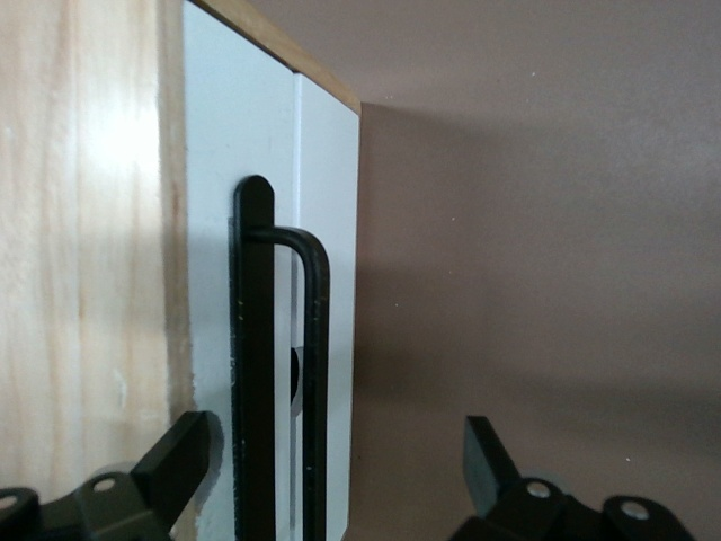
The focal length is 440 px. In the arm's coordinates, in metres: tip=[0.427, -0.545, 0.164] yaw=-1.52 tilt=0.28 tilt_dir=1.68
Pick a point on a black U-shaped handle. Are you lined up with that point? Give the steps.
Black U-shaped handle: at (254, 231)
Going straight down, the gripper lands at: (415, 332)
Gap right in the picture ≈ -0.037 m
Gap up in the picture ≈ 0.078 m
Picture right, in the arm's axes = (cos(yaw), sin(yaw)) = (cos(-1.52), sin(-1.52)) = (0.051, -0.999)
Picture up, in the arm's axes = (-sin(yaw), cos(yaw)) = (0.999, 0.051)
Move = gap right × picture right + gap up × picture up = -0.037 × (0.051, -0.999) + 0.078 × (0.999, 0.051) = (0.076, 0.041) m
New position = tip + move = (0.427, -0.545) + (0.076, 0.041) = (0.503, -0.504) m
Distance to move = √(0.076² + 0.041²) = 0.086 m
Lined up (within 0.02 m)? 0.086 ≥ 0.02, so no
